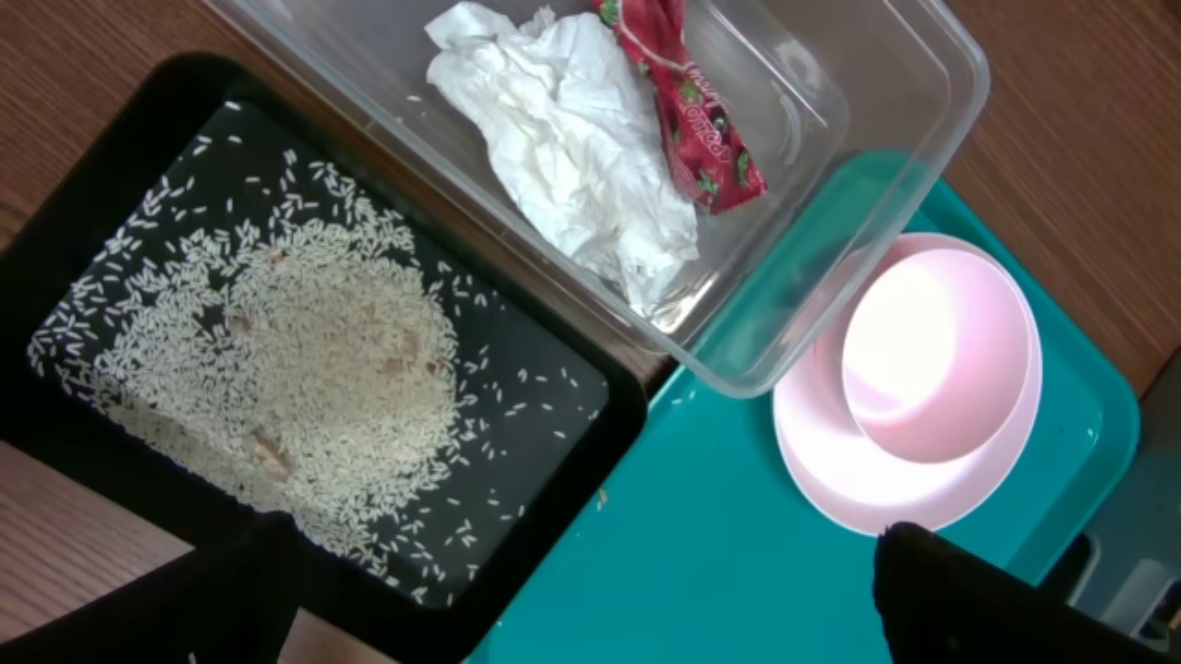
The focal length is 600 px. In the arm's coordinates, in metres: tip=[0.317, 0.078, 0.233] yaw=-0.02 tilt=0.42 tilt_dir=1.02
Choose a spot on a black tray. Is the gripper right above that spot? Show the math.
Black tray: pixel (50, 425)
Where the gripper would land: (493, 352)
Offset right in the image: about -0.211 m
Offset up in the image: about -0.032 m
Image right, in the arm's axes = (cos(yaw), sin(yaw)) = (cos(-0.02), sin(-0.02)) = (1.000, -0.020)
Image up, in the arm's axes = (-sin(yaw), cos(yaw)) = (0.020, 1.000)
Move = offset right * image right + offset up * image up = -0.211 * (1.000, -0.020) + (-0.032) * (0.020, 1.000) = (-0.212, -0.028) m
Target = tip + move = (0.317, 0.078) + (-0.212, -0.028) = (0.105, 0.050) m
Distance to move = sqrt((-0.212)^2 + (-0.028)^2) = 0.214 m
Lined up (within 0.02 m)? 0.214 >= 0.02, so no
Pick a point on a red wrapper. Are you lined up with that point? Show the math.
Red wrapper: pixel (720, 181)
Where the gripper would land: (493, 352)
Offset right in the image: about 0.104 m
Offset up in the image: about 0.089 m
Image right, in the arm's axes = (cos(yaw), sin(yaw)) = (cos(-0.02), sin(-0.02)) = (1.000, -0.020)
Image up, in the arm's axes = (-sin(yaw), cos(yaw)) = (0.020, 1.000)
Move = offset right * image right + offset up * image up = 0.104 * (1.000, -0.020) + 0.089 * (0.020, 1.000) = (0.106, 0.087) m
Target = tip + move = (0.317, 0.078) + (0.106, 0.087) = (0.423, 0.165) m
Distance to move = sqrt(0.106^2 + 0.087^2) = 0.137 m
Lined up (within 0.02 m)? 0.137 >= 0.02, so no
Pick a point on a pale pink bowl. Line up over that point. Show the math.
Pale pink bowl: pixel (936, 334)
Where the gripper would land: (493, 352)
Offset right in the image: about 0.274 m
Offset up in the image: about 0.009 m
Image right, in the arm's axes = (cos(yaw), sin(yaw)) = (cos(-0.02), sin(-0.02)) = (1.000, -0.020)
Image up, in the arm's axes = (-sin(yaw), cos(yaw)) = (0.020, 1.000)
Move = offset right * image right + offset up * image up = 0.274 * (1.000, -0.020) + 0.009 * (0.020, 1.000) = (0.274, 0.004) m
Target = tip + move = (0.317, 0.078) + (0.274, 0.004) = (0.591, 0.082) m
Distance to move = sqrt(0.274^2 + 0.004^2) = 0.274 m
Lined up already (within 0.02 m)? 0.274 >= 0.02, so no
